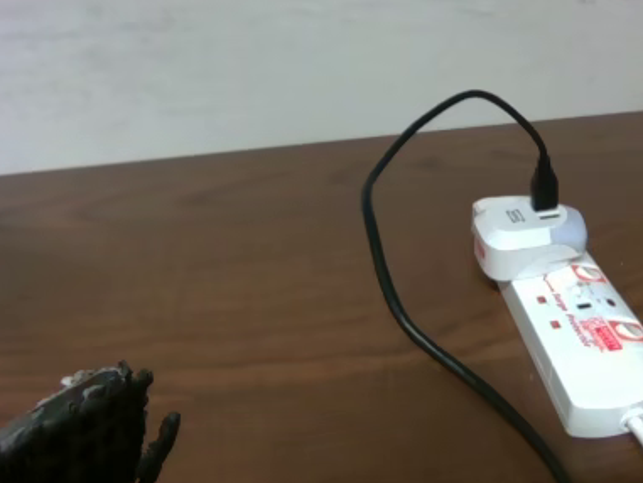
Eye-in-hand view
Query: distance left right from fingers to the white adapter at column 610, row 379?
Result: 4.1 inches to the right to line up with the white adapter at column 610, row 379.
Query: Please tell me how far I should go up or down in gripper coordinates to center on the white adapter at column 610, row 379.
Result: The up/down offset of the white adapter at column 610, row 379 from the tool axis, in the gripper's own frame, is 4.8 inches down.
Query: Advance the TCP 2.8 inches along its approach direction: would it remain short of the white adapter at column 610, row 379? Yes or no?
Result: yes
